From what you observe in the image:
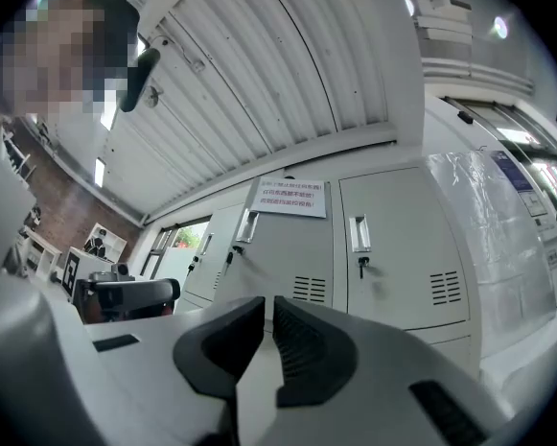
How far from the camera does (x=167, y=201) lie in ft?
8.86

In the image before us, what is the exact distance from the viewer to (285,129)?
4.310 ft

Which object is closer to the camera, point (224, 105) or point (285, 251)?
point (285, 251)

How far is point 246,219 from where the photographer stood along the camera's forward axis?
1.308ft

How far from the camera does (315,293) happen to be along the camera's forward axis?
0.949 ft

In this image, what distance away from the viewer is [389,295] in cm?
23.0

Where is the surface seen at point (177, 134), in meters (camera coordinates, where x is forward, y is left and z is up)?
(1.398, 1.225, 1.105)

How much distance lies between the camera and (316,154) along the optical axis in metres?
1.30

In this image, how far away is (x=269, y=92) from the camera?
40.27 inches

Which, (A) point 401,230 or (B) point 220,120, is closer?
(A) point 401,230

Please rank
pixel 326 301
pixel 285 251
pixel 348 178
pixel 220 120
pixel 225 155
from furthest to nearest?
pixel 225 155, pixel 220 120, pixel 348 178, pixel 285 251, pixel 326 301

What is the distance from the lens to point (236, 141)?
1.47m

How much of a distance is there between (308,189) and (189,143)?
1.84 meters

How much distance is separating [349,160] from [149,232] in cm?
438.1

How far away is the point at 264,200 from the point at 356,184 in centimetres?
28.9

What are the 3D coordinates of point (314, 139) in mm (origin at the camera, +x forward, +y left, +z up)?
(1334, -372, 840)

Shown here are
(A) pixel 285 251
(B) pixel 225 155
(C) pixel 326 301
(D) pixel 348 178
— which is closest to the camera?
(C) pixel 326 301

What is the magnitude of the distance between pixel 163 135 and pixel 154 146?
0.30 metres

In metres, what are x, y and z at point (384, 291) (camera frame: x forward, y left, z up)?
(0.240, -0.216, -0.135)

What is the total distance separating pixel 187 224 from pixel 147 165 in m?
1.37

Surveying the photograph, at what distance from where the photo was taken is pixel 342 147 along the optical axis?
1191 millimetres

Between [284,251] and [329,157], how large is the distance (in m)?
1.26

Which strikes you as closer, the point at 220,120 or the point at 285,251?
the point at 285,251
